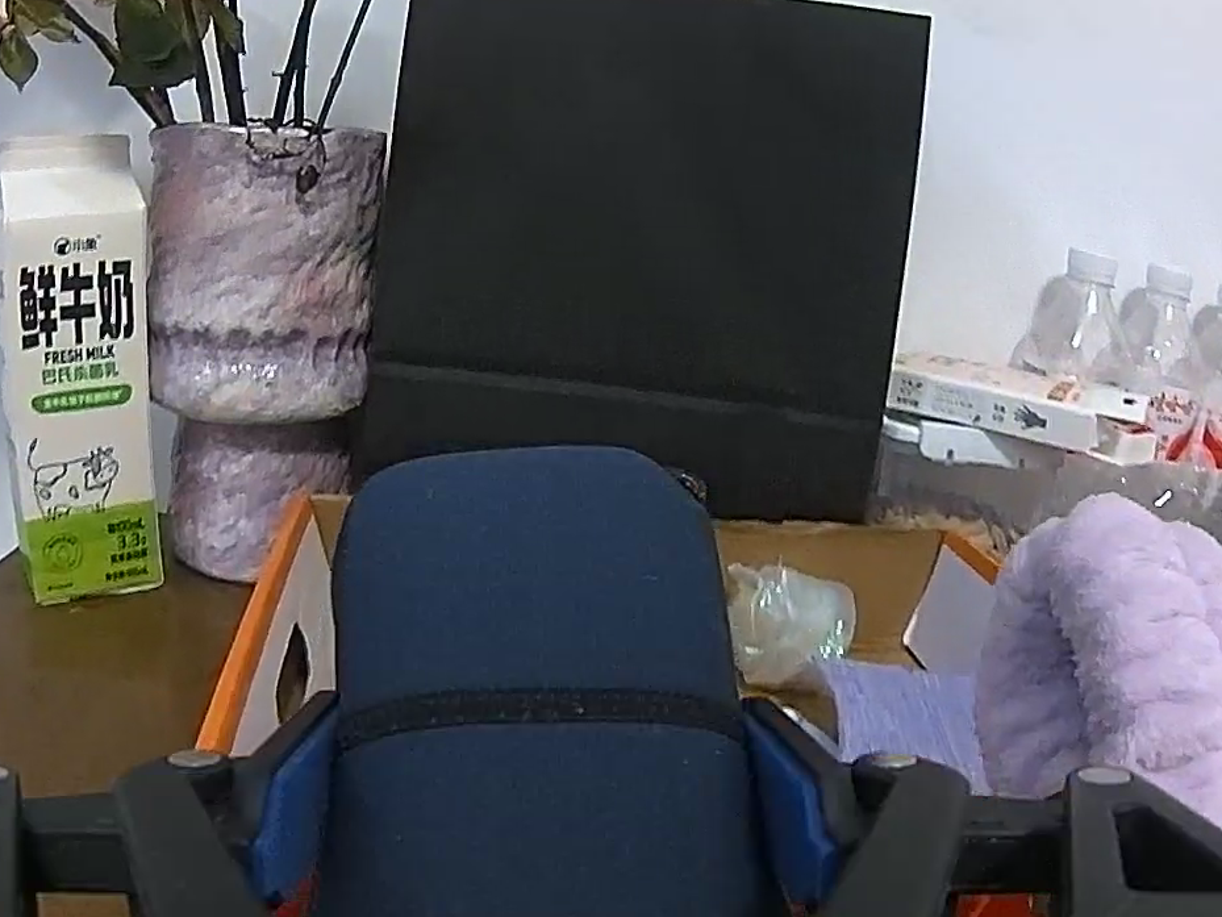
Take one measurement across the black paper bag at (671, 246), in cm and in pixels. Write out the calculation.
Real span ≈ 25.3 cm
Opposite edges: (382, 214), (902, 273)
Apparent span = √((902 − 382)² + (273 − 214)²) = 523 px
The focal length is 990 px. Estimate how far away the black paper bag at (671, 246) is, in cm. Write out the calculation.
Distance = focal length × real span / apparent span = 990 × 25.3 / 523 = 47.9 cm
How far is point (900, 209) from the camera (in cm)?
43.6
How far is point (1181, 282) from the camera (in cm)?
52.4
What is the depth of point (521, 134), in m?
0.449
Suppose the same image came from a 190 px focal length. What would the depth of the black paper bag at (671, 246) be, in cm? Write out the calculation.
Distance = focal length × real span / apparent span = 190 × 25.3 / 523 = 9.2 cm
